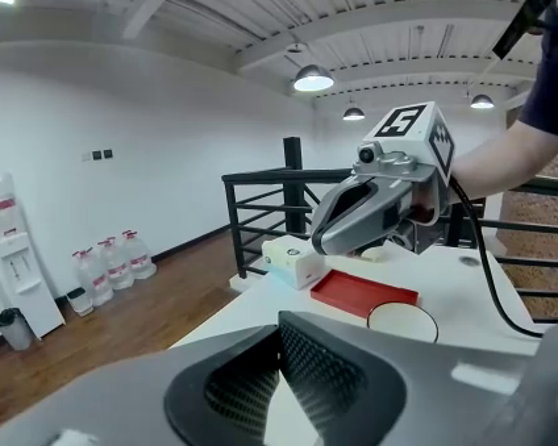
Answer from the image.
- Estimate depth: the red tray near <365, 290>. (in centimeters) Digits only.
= 41
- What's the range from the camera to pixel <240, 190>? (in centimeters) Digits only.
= 302
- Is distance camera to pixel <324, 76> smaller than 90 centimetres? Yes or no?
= No.
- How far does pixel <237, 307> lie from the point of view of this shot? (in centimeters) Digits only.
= 39
